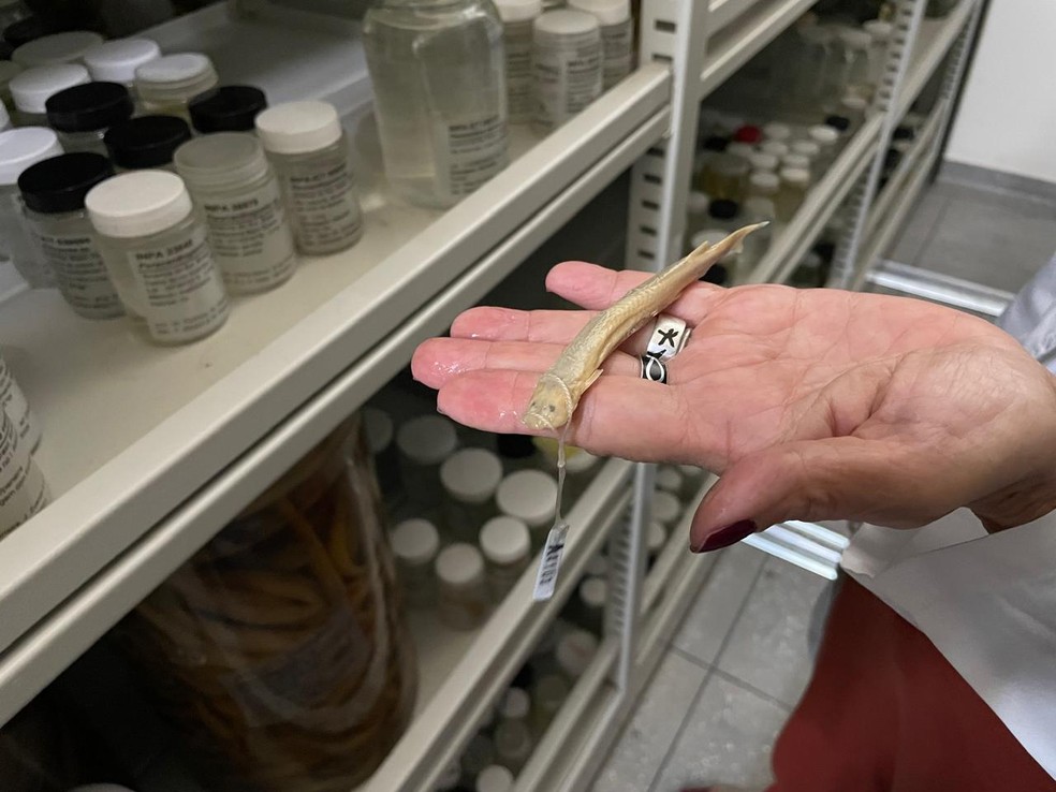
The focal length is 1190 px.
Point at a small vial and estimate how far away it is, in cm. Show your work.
Pixel: (158, 254)
Endpoints: (119, 175), (199, 338)
Size in pixels = sqrt((199 - 119)^2 + (338 - 175)^2) = 182 px
True size ≈ 8.2 cm
Distance from the camera = focal length * true size / size in pixels = 1190 * 8.2 / 182 = 53.6 cm
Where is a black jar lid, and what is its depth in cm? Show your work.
Pixel: (62, 181)
Endpoints: (23, 198), (110, 163)
Size in pixels = sqrt((110 - 23)^2 + (198 - 163)^2) = 94 px
True size ≈ 4.4 cm
Distance from the camera = focal length * true size / size in pixels = 1190 * 4.4 / 94 = 55.7 cm
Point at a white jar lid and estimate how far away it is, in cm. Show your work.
Pixel: (137, 203)
Endpoints: (88, 210), (190, 196)
Size in pixels = sqrt((190 - 88)^2 + (210 - 196)^2) = 103 px
True size ≈ 4.6 cm
Distance from the camera = focal length * true size / size in pixels = 1190 * 4.6 / 103 = 53.1 cm
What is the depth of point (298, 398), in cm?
52.4
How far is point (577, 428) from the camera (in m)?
0.568
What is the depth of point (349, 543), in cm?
66.9
